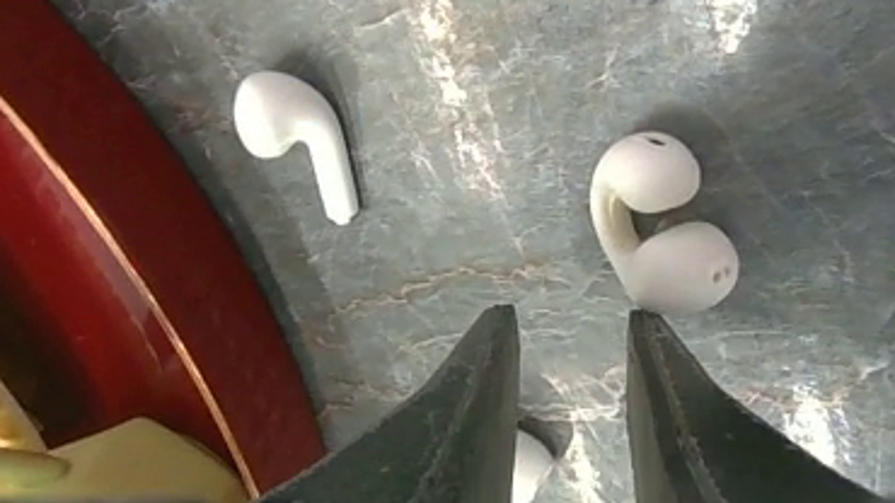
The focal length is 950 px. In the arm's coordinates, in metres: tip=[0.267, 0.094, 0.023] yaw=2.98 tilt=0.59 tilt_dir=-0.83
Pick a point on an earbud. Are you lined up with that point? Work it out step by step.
Earbud: at (683, 269)
Going straight down, the gripper lands at: (614, 284)
Gap right in the picture ≈ 0.014 m
Gap up in the picture ≈ 0.011 m
Picture right, in the arm's axes = (cos(yaw), sin(yaw)) = (cos(2.98), sin(2.98)) = (-0.987, 0.161)
Picture up, in the arm's axes = (-sin(yaw), cos(yaw)) = (-0.161, -0.987)
Move = gap right × picture right + gap up × picture up = 0.014 × (-0.987, 0.161) + 0.011 × (-0.161, -0.987) = (-0.016, -0.009) m
Goal = tip + move = (0.267, 0.094) + (-0.016, -0.009) = (0.251, 0.085) m
Distance to move = √((-0.016)² + (-0.009)²) = 0.018 m
Lined up (within 0.02 m)? 0.018 < 0.02, so yes
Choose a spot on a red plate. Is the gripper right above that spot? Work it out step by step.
Red plate: at (1, 151)
Going straight down, the gripper lands at: (614, 284)
Gap right in the picture ≈ -0.161 m
Gap up in the picture ≈ -0.009 m, ignoring height (the point only appears above the landing spot because of the viewpoint)
Picture right, in the arm's axes = (cos(yaw), sin(yaw)) = (cos(2.98), sin(2.98)) = (-0.987, 0.161)
Picture up, in the arm's axes = (-sin(yaw), cos(yaw)) = (-0.161, -0.987)
Move = gap right × picture right + gap up × picture up = -0.161 × (-0.987, 0.161) + (-0.009) × (-0.161, -0.987) = (0.160, -0.017) m
Goal = tip + move = (0.267, 0.094) + (0.160, -0.017) = (0.427, 0.077) m
Distance to move = √(0.160² + (-0.017)²) = 0.161 m
Lined up (within 0.02 m)? 0.161 ≥ 0.02, so no
